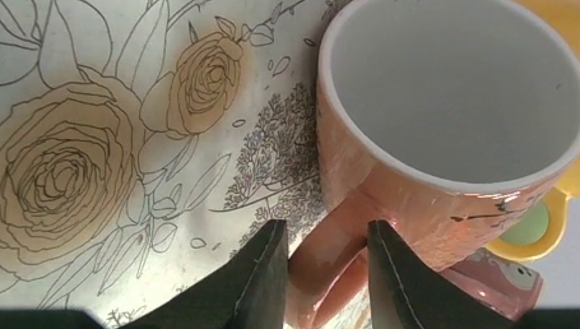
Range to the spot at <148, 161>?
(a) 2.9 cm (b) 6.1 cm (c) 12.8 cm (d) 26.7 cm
c
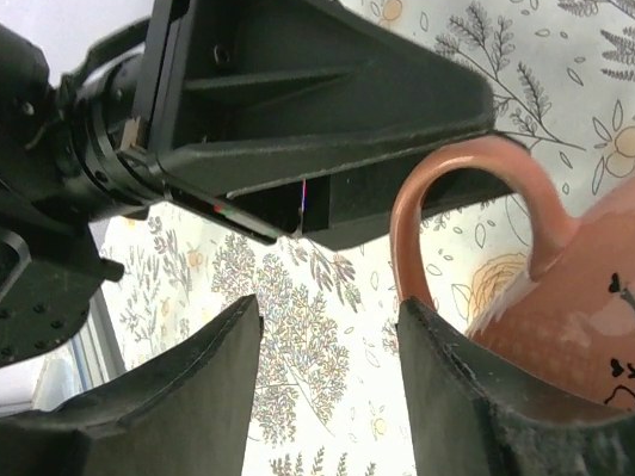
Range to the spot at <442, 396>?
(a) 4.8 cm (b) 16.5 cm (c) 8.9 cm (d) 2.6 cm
c
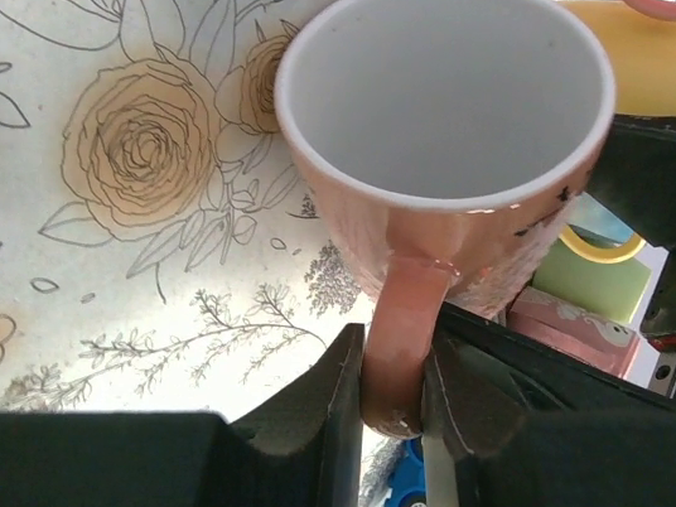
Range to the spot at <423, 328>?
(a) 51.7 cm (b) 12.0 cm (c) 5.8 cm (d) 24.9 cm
b
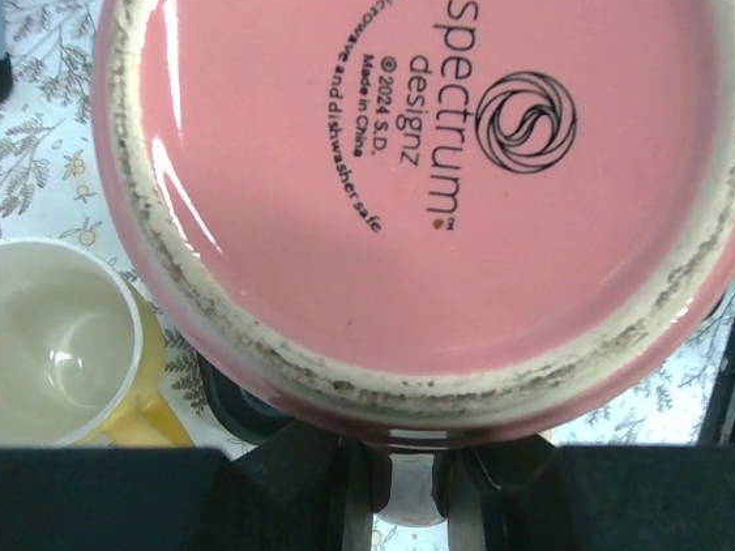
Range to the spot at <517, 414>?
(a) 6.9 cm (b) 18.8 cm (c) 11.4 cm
a
